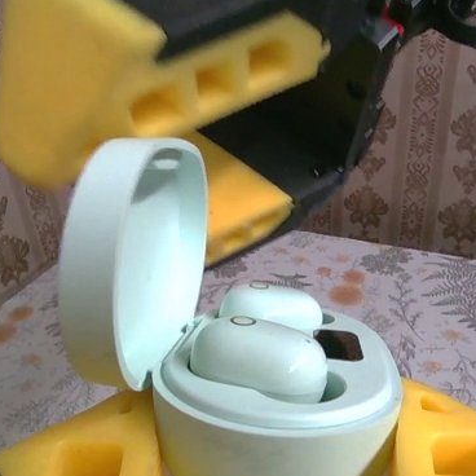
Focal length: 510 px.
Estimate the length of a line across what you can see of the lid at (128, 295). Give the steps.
Actual size ≈ 3.5 cm
Edge pixels: (121, 387), (141, 140)
Apparent size = sqrt((141 - 121)^2 + (387 - 140)^2) = 248 px
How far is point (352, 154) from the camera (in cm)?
15.9
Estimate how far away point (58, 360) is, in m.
0.54
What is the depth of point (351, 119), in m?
0.14
